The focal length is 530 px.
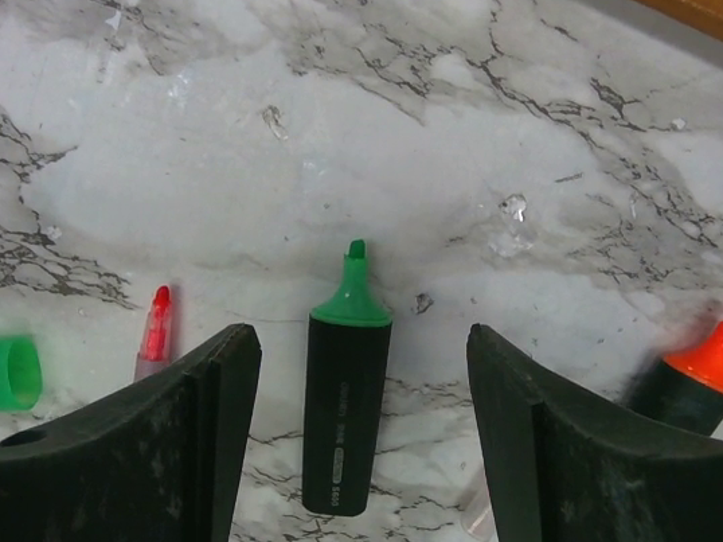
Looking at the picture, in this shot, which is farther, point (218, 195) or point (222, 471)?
point (218, 195)

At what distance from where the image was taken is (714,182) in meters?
0.172

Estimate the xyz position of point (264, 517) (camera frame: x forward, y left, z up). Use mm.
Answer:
(204, 37, -95)

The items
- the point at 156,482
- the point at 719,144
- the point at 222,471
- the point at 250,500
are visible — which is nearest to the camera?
the point at 156,482

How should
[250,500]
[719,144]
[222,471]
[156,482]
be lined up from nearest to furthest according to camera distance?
[156,482]
[222,471]
[719,144]
[250,500]

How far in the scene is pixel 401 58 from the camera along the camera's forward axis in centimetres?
17.1

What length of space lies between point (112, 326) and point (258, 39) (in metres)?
0.113

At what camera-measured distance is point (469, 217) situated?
0.588ft

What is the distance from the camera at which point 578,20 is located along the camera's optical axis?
0.545 feet

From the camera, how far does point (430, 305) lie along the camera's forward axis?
18.5cm

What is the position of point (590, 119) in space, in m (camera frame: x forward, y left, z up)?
(0.171, -0.076, 0.050)

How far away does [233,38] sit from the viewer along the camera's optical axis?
0.173m

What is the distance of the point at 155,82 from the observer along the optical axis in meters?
0.177

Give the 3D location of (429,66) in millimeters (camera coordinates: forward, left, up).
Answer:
(171, -22, 67)

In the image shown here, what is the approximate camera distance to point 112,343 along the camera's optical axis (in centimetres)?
19.4

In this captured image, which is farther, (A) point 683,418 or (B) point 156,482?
(A) point 683,418

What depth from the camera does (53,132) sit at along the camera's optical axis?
182 millimetres

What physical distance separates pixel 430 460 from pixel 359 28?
154mm

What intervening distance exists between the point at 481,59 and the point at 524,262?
0.227ft

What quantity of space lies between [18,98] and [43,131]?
1.3 centimetres

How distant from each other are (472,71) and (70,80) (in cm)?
13.4

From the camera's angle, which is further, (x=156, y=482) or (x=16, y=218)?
(x=16, y=218)

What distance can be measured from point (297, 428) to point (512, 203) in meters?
0.112
